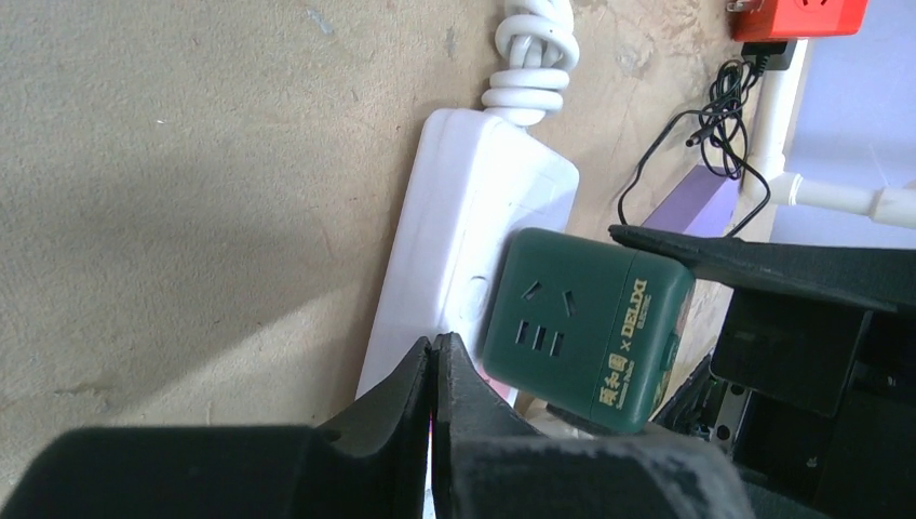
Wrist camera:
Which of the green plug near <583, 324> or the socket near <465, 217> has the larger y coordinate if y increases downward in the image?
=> The green plug.
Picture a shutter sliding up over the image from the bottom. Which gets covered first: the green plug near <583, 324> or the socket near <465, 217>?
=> The green plug.
